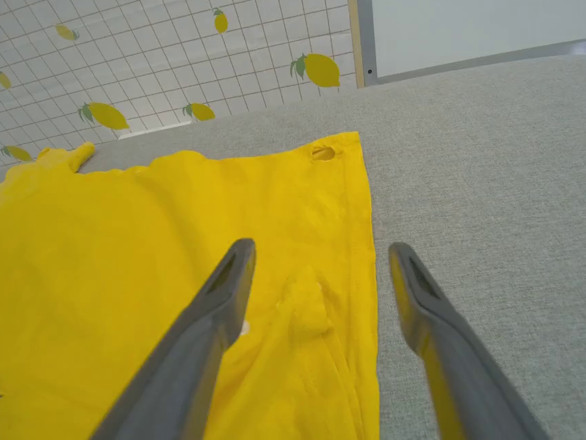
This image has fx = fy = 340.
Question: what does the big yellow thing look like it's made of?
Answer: it looks like it's made of soft fabric.

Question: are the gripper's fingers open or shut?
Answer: open

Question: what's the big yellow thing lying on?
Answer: a flat grey surface

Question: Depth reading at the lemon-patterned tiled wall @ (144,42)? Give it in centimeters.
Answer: 79.7

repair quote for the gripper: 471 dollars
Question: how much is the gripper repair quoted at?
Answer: the repair is quoted at 471 dollars.

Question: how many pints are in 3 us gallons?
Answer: 24 pints

